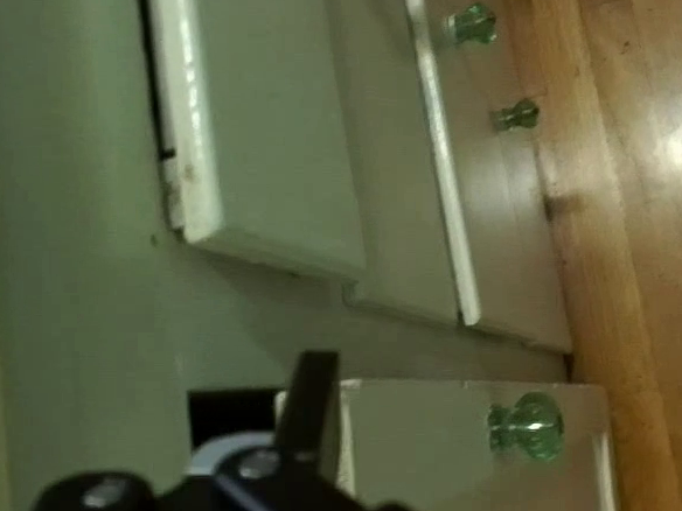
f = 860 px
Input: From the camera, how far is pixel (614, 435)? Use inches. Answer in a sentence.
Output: From the viewpoint of this photo, pixel (614, 435) is 36.8 in away.
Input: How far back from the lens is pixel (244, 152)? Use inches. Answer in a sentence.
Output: In camera coordinates, pixel (244, 152) has a depth of 10.0 in.
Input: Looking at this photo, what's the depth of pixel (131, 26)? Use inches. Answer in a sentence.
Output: Measured from the camera, pixel (131, 26) is 9.6 in away.
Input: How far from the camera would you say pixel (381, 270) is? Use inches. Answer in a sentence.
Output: From the viewpoint of this photo, pixel (381, 270) is 14.5 in away.
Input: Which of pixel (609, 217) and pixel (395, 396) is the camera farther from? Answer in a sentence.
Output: Between pixel (609, 217) and pixel (395, 396), the more distant from the lens is pixel (609, 217).
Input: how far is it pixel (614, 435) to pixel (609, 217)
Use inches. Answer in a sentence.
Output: A string stretched from pixel (614, 435) to pixel (609, 217) would measure 9.8 in.
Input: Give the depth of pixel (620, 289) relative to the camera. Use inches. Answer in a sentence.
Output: Looking through the camera, pixel (620, 289) is about 37.6 in away.
